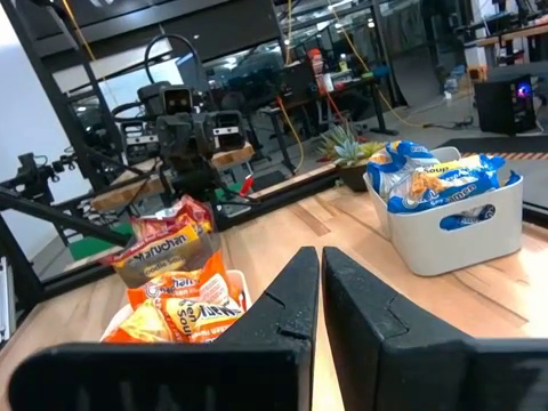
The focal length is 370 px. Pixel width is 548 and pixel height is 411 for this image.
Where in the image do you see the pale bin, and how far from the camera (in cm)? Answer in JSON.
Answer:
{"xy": [465, 233], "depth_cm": 36.7}

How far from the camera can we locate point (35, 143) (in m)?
3.168

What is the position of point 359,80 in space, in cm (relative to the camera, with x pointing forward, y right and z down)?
(392.7, 91.5, -134.2)

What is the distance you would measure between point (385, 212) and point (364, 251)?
0.061 meters

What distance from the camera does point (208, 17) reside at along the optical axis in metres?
3.467

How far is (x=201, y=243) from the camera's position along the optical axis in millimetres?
543

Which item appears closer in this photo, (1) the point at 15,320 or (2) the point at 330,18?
(1) the point at 15,320

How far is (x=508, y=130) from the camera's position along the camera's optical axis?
3.228 meters

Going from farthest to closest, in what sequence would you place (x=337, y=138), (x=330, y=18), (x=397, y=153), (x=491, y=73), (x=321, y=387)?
(x=330, y=18)
(x=491, y=73)
(x=337, y=138)
(x=397, y=153)
(x=321, y=387)

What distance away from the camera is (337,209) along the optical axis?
0.627m

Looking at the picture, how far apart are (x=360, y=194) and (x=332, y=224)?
0.389ft

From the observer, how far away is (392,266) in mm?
410

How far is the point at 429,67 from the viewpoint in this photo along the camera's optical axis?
420.8 centimetres

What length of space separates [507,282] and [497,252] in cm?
4.5

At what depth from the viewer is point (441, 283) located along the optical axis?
358 millimetres

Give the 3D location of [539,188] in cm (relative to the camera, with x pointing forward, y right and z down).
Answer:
(213.3, 159.0, -9.9)

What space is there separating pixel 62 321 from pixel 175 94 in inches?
16.20

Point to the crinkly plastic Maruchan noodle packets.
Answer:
[172,309]

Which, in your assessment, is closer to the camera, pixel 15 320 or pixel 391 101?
pixel 15 320
